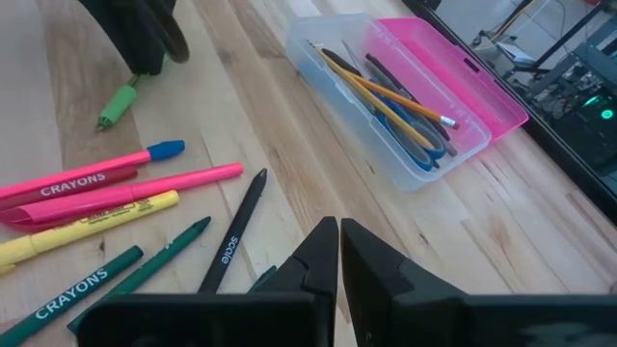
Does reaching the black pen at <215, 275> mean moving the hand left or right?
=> Left
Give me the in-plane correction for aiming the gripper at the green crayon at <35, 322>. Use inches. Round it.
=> 5 in to the left, then 2 in down
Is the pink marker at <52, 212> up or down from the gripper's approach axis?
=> Down
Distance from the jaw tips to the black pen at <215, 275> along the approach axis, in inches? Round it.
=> 2 in
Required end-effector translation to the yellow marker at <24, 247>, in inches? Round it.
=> 6 in to the left, then 1 in down, then 1 in forward
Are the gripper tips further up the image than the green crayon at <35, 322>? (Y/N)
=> Y
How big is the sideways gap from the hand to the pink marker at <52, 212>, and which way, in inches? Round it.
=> 6 in to the left
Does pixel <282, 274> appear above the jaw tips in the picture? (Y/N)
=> N
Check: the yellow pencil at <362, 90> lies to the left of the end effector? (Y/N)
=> N
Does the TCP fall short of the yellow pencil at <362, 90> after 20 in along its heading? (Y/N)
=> N
